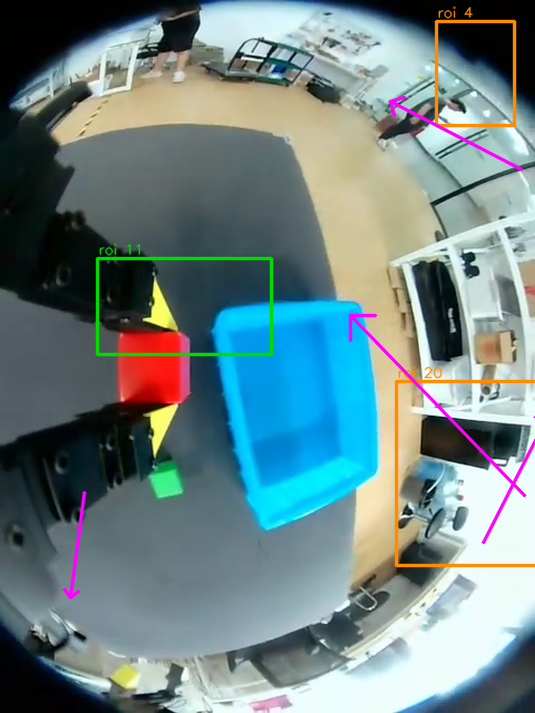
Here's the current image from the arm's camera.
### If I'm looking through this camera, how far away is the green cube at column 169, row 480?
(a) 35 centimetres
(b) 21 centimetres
(b) 21 centimetres

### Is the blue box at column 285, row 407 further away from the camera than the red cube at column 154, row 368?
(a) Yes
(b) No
(a) Yes

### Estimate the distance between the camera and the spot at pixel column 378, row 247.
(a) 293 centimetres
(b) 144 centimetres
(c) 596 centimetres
(b) 144 centimetres

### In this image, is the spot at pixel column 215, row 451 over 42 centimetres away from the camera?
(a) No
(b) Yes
(a) No

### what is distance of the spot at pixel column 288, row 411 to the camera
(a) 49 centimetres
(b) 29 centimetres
(b) 29 centimetres

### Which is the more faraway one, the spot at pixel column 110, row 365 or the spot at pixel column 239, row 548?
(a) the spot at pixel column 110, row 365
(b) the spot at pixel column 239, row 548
(b) the spot at pixel column 239, row 548

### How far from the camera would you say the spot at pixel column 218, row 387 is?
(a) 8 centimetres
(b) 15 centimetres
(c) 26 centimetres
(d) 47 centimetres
(c) 26 centimetres

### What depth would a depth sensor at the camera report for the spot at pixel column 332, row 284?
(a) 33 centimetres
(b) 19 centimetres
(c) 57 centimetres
(a) 33 centimetres

